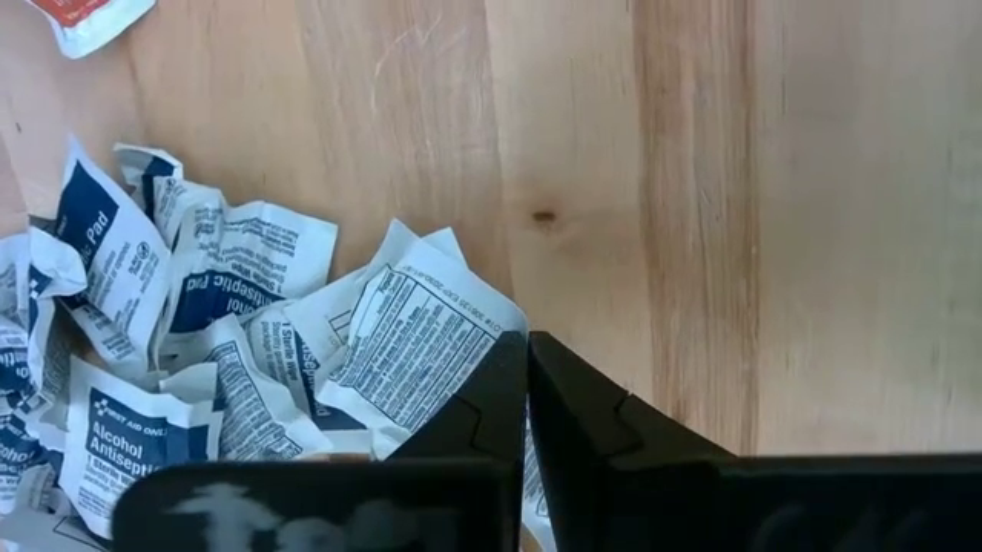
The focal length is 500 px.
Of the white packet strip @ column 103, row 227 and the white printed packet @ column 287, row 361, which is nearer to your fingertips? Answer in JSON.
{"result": "white printed packet"}
